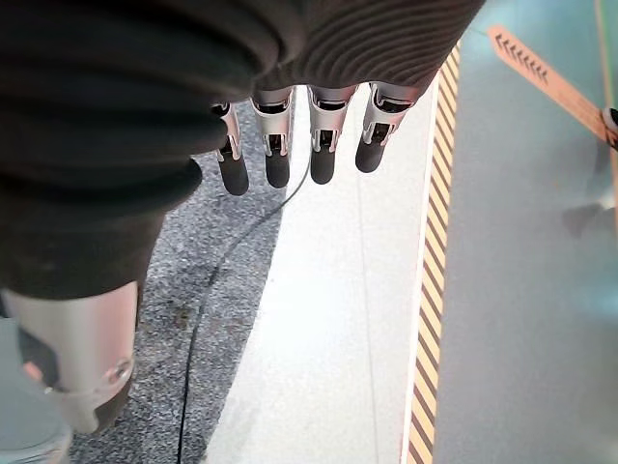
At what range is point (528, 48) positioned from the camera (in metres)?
1.335

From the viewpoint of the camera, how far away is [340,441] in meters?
0.658

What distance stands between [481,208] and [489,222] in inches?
2.20

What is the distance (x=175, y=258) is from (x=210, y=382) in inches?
8.95

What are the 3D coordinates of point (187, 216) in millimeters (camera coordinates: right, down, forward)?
(-200, -59, 563)

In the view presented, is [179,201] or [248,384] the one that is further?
[248,384]

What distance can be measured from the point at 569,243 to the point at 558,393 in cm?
57.8

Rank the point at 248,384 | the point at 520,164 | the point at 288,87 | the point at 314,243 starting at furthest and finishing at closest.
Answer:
the point at 520,164, the point at 314,243, the point at 248,384, the point at 288,87

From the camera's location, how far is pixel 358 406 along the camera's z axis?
2.256ft

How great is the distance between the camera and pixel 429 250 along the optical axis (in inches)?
34.81

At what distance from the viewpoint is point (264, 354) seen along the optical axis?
59.5 cm

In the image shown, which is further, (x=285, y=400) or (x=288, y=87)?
(x=285, y=400)

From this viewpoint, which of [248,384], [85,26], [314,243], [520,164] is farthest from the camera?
[520,164]

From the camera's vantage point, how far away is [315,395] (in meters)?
0.638

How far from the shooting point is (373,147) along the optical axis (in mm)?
169

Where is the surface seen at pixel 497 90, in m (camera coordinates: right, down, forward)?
(0.779, -0.609, 1.181)

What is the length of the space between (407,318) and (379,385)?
18.4 cm

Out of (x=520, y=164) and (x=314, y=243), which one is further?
(x=520, y=164)

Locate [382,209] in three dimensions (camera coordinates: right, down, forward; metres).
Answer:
(0.232, -0.103, 0.813)

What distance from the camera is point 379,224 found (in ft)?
2.615

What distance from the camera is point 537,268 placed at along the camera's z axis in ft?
3.584

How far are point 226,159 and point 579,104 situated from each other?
197.8 centimetres

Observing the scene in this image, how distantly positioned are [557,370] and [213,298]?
1201mm
